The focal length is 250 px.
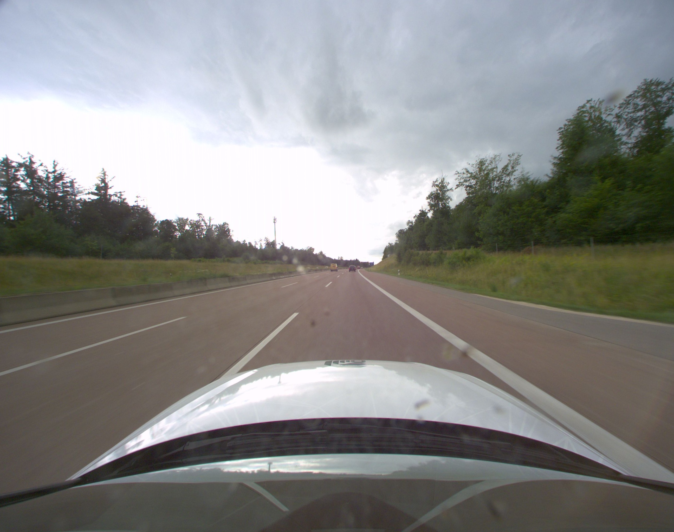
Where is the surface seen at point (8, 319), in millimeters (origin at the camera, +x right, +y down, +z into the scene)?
(-9716, 1580, 7363)

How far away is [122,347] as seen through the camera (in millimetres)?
4905

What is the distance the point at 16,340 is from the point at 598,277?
65.0 feet

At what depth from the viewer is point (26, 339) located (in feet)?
18.6

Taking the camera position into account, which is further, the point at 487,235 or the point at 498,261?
the point at 487,235

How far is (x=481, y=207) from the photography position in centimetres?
4447

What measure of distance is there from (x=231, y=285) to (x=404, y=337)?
19180mm

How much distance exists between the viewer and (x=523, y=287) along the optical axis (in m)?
14.1

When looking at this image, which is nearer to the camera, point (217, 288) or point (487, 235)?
point (217, 288)

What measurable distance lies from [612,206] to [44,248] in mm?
77523

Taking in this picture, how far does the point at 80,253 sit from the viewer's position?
5738 cm

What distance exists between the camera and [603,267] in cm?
1251

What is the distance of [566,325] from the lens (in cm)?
607

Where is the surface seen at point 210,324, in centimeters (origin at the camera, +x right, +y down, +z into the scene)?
(-360, 161, 693)

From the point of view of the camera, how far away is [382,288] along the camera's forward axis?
56.1 ft

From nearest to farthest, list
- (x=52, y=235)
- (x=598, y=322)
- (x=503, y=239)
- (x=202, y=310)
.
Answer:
1. (x=598, y=322)
2. (x=202, y=310)
3. (x=503, y=239)
4. (x=52, y=235)

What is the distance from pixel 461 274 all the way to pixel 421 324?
18478mm

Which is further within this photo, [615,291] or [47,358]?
[615,291]

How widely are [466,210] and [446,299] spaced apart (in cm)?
4750

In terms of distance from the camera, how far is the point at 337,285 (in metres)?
20.2

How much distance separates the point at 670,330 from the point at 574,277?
8200 mm

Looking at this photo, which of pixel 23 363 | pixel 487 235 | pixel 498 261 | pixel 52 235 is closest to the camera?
pixel 23 363

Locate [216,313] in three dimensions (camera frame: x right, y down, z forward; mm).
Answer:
(-4356, 1665, 8758)
